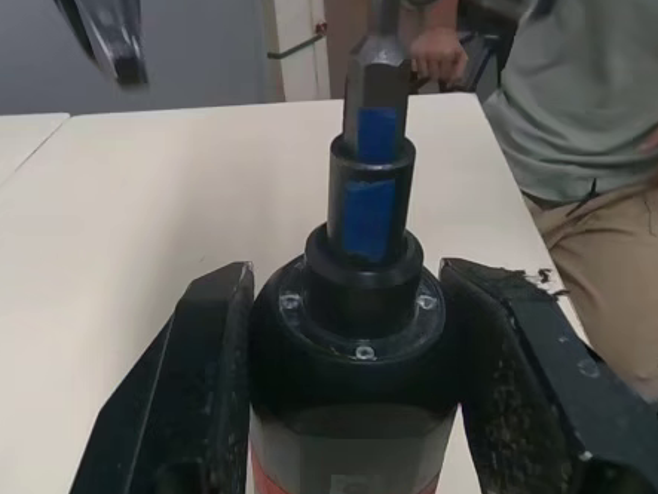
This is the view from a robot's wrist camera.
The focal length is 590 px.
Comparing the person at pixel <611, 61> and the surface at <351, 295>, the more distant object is the person at pixel <611, 61>.
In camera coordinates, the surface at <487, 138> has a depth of 53.1 centimetres.
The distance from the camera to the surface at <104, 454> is 6.1 centimetres.
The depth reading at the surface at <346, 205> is 7.3 centimetres.
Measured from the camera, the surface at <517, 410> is 6.9 centimetres away.
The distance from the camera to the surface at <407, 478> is 8.8 centimetres.
